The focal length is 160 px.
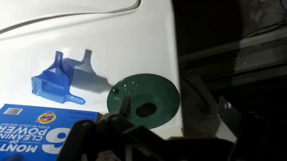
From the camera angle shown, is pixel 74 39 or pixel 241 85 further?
pixel 241 85

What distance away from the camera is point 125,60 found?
47.4 centimetres

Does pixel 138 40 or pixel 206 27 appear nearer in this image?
pixel 138 40

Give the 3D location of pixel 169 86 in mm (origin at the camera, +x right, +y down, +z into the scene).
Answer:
(83, 16, 530)

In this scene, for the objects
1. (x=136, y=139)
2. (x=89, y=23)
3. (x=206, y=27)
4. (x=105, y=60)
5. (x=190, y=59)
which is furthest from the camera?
(x=190, y=59)

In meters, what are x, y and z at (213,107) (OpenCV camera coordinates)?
(0.459, 0.175, 1.094)

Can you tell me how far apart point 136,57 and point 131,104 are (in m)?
0.17

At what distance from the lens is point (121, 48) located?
45.3cm

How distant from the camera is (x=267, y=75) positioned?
1504mm

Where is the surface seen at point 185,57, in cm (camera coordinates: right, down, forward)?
(37.2, -21.4, 148.7)

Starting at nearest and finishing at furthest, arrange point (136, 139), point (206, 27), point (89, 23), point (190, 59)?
point (136, 139) < point (89, 23) < point (206, 27) < point (190, 59)

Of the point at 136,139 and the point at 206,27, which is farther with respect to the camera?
the point at 206,27

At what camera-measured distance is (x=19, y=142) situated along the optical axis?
41.6cm

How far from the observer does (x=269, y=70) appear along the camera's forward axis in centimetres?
148.7

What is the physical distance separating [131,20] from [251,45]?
4.726 ft

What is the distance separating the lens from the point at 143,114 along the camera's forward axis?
1.893 feet

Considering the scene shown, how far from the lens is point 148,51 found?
46.4 centimetres

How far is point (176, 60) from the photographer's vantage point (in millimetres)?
490

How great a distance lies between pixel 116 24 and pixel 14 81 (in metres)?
0.35

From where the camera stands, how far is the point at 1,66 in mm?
456

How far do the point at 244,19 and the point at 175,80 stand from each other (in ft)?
3.94

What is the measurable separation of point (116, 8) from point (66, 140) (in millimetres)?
376

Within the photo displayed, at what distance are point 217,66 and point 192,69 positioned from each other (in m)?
0.24
